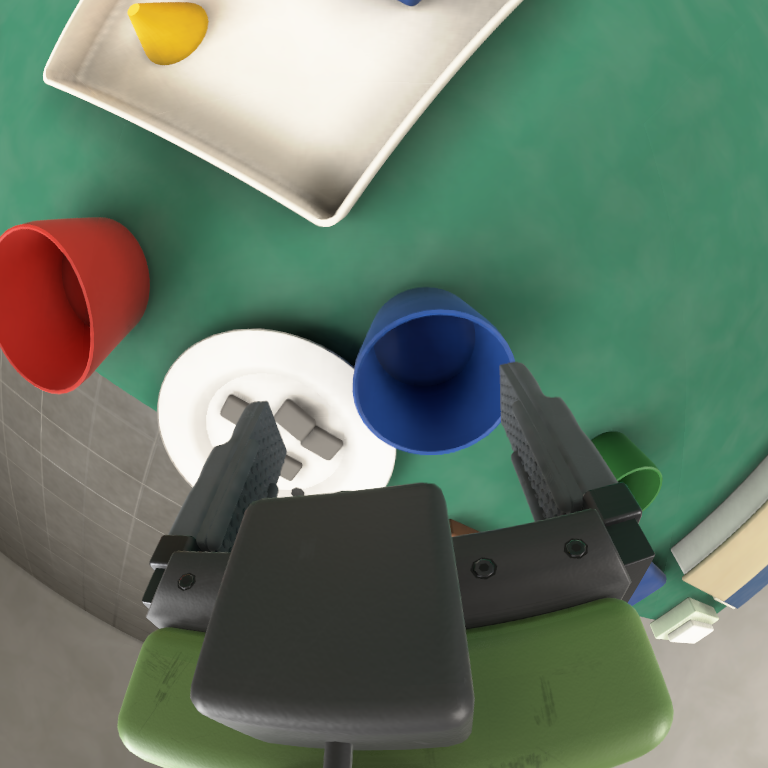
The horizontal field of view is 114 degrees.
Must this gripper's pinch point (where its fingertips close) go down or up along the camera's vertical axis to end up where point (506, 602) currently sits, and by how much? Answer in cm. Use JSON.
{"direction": "down", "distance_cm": 2.5}

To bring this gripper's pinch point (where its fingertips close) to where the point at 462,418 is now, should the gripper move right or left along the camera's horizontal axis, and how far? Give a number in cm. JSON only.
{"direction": "right", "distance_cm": 4.7}

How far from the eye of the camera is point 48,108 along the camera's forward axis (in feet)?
0.51

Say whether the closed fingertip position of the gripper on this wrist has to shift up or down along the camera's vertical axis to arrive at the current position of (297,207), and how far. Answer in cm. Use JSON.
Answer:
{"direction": "up", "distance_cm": 10.0}

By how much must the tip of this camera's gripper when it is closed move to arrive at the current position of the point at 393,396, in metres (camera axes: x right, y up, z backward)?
(0.005, 0.003, -0.090)

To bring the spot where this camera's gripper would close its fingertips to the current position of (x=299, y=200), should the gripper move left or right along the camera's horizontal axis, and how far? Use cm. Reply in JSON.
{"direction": "left", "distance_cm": 4.7}

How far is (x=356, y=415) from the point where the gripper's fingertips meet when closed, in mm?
110

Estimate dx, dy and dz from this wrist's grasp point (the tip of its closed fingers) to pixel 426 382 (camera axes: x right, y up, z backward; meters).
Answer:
(0.029, 0.012, -0.108)

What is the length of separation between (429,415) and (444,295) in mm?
77

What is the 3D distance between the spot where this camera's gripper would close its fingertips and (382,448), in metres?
0.12

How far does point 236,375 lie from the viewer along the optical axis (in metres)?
0.26

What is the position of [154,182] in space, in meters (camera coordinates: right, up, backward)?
(-0.151, 0.133, -0.197)

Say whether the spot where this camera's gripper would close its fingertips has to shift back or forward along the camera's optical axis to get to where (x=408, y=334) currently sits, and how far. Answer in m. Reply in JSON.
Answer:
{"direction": "forward", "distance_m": 0.091}

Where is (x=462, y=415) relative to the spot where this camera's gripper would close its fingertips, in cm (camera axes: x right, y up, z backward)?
(4.7, -0.8, -7.4)

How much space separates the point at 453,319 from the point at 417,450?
8.8 centimetres

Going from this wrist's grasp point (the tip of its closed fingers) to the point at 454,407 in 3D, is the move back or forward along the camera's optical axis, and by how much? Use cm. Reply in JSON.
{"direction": "forward", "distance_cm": 8.3}

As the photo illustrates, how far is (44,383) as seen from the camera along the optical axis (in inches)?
7.35

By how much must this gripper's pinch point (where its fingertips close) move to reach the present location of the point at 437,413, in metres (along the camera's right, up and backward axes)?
(0.033, -0.008, -0.085)

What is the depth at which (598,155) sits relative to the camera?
18.9cm

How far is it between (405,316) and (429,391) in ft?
0.32
